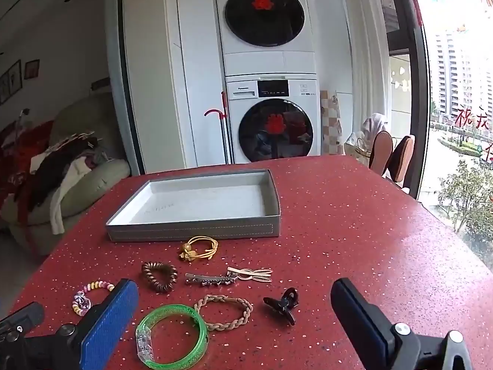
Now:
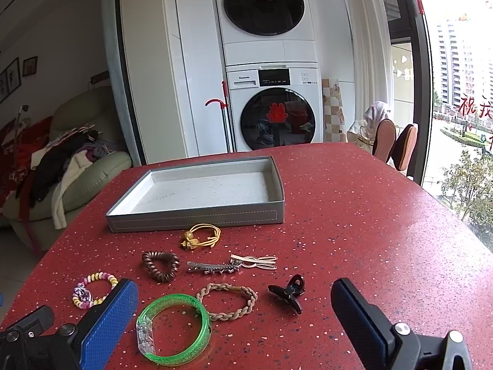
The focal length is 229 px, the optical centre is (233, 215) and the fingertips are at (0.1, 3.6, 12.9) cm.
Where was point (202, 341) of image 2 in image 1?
[200, 350]
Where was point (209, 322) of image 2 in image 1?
[206, 331]
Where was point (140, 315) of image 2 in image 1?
[139, 324]
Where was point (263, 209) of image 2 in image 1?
[259, 223]
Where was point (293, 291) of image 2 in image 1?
[287, 303]
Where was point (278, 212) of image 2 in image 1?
[274, 226]
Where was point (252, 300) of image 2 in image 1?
[247, 311]
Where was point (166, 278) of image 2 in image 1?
[165, 288]
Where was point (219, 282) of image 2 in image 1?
[215, 293]
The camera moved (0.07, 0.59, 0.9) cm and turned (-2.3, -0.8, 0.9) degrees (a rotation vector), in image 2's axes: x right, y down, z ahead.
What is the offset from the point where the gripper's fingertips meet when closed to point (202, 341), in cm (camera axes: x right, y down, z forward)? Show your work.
In image 1: (200, 350)
Lens distortion: too large to triangulate
Depth by eye ≈ 16.8 cm
Right of the camera ≈ -2.6 cm
Down from the camera ≈ 10.5 cm
From the fingertips = (right, down, depth) − fingertips = (-2.6, 10.5, 16.8) − (0.1, 3.6, 12.9) = (-2.7, 6.9, 3.9) cm
Is that point where the fingertips would close? no
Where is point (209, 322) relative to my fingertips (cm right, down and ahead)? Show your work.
In image 1: (206, 331)
Lens distortion: too large to triangulate
Depth by eye ≈ 18.5 cm
Right of the camera ≈ -2.1 cm
Down from the camera ≈ 9.4 cm
From the fingertips = (right, down, depth) − fingertips = (-2.1, 9.4, 18.5) − (0.1, 3.6, 12.9) = (-2.2, 5.8, 5.6) cm
Is that point where the fingertips would close? no
